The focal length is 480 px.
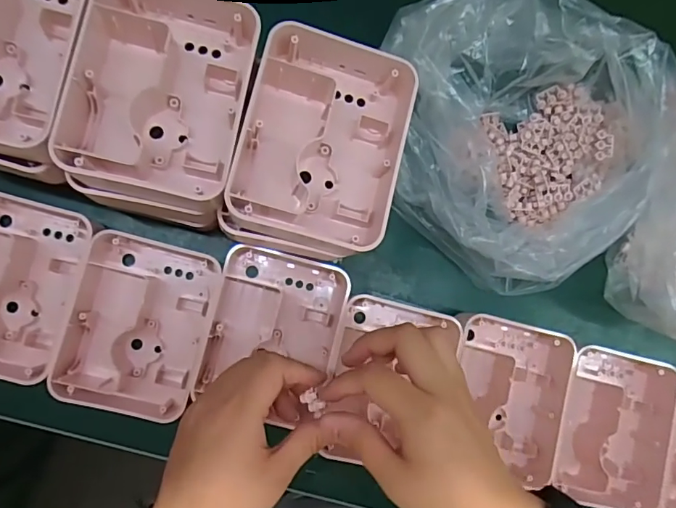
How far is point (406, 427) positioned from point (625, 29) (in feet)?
1.13

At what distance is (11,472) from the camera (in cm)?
91.7

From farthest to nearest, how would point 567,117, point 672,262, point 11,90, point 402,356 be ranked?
1. point 567,117
2. point 672,262
3. point 11,90
4. point 402,356

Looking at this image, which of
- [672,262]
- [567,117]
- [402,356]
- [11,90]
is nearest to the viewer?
[402,356]

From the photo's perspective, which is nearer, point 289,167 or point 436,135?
point 289,167

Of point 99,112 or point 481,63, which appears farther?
point 481,63

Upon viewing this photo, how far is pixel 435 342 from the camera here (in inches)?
10.89

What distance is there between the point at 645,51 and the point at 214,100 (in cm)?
32.6

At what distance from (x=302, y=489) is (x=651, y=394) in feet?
1.06

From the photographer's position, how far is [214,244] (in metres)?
0.42

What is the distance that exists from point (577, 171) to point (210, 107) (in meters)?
0.32

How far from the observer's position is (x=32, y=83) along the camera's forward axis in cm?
30.7

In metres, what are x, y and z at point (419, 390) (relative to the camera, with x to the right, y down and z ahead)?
(0.042, 0.071, 0.250)

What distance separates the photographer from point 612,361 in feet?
1.45

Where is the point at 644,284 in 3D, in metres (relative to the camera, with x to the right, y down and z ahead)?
(0.241, 0.024, 0.381)

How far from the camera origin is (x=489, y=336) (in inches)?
16.80

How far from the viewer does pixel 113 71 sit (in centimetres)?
31.2

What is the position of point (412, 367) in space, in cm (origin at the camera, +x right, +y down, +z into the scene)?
(4.1, 6.2, 26.4)

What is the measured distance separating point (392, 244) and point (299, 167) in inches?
5.25

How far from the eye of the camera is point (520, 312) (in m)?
0.43

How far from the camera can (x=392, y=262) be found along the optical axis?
0.42m

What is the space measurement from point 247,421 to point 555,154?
0.34m
